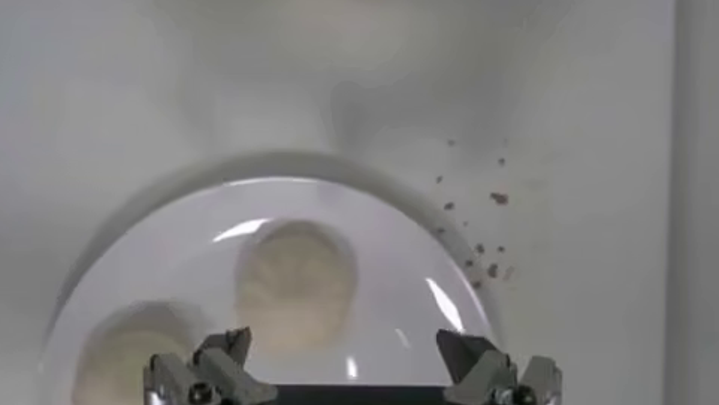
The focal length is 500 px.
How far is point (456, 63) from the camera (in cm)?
38.5
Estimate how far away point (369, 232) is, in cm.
35.1
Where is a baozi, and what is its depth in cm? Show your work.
Pixel: (295, 283)
Opposite edges: (295, 221), (295, 351)
Span in pixels = 351 − 221 = 130 px
Physical span ≈ 9.2 cm
Distance = focal length × physical span / span in pixels = 500 × 9.2 / 130 = 35.4 cm
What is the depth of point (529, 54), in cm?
39.4
